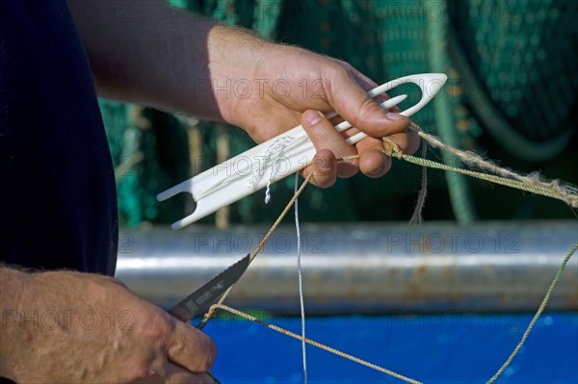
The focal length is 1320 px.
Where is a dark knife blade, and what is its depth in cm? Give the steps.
Pixel: (209, 292)
Endpoints: (175, 317), (249, 256)
Apparent span = √((249 − 175)² + (317 − 256)²) = 96 px
Physical span ≈ 6.4 cm
Distance from the camera = focal length × physical span / apparent span = 1320 × 6.4 / 96 = 88.0 cm
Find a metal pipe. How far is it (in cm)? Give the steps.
Pixel: (363, 267)
Endpoints: (120, 263), (575, 267)
Apparent span = √((575 − 120)² + (267 − 263)²) = 455 px
Physical span ≈ 46.2 cm
Distance from the camera = focal length × physical span / apparent span = 1320 × 46.2 / 455 = 134.0 cm
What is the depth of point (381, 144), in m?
0.930
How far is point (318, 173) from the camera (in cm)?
91.6
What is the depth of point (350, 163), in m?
0.945
